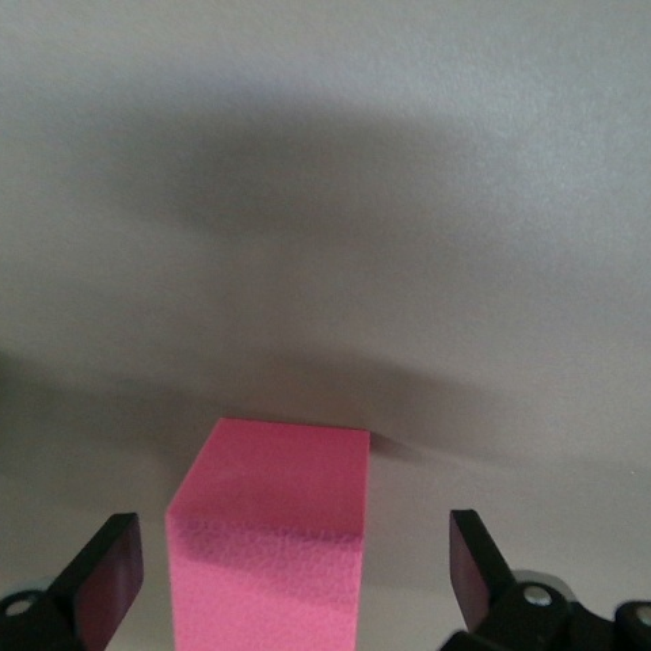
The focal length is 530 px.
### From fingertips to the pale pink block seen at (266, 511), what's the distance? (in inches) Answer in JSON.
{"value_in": 0.4}

